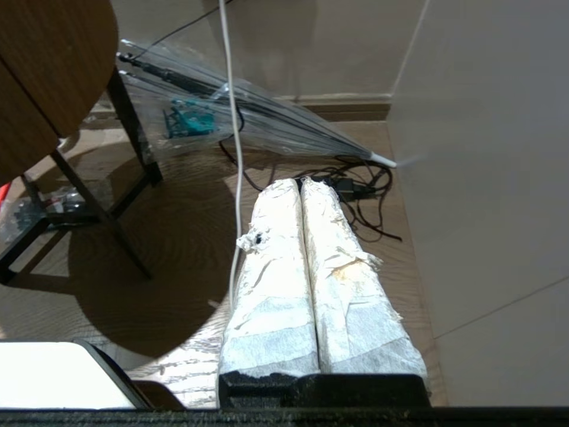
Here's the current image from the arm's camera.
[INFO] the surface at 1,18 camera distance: 25.1 cm.
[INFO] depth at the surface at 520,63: 44.1 cm.
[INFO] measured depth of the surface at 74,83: 34.1 cm.
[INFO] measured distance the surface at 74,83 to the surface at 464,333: 62.8 cm.
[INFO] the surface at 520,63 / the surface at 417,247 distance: 42.5 cm.
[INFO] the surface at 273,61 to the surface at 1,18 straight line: 59.5 cm.
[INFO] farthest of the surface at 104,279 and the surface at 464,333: The surface at 104,279.
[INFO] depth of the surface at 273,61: 79.2 cm.
